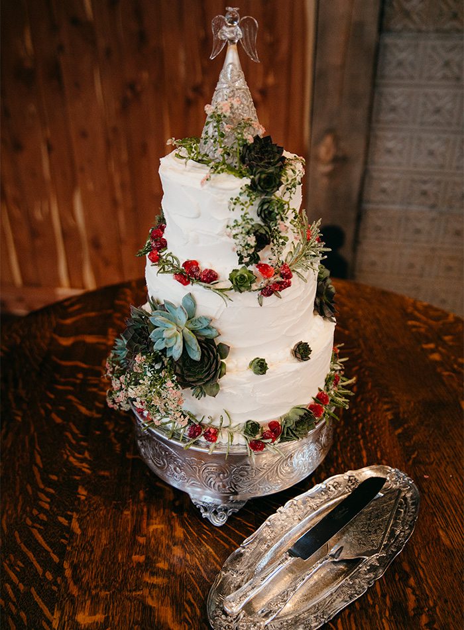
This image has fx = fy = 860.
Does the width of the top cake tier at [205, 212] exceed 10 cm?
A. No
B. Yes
B
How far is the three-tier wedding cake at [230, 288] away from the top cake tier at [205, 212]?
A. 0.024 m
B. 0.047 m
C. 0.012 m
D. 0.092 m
D
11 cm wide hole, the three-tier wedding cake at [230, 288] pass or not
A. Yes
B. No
B
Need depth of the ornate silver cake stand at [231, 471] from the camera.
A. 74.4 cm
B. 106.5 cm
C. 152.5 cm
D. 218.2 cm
B
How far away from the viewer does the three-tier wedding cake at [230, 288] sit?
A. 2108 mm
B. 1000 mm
B
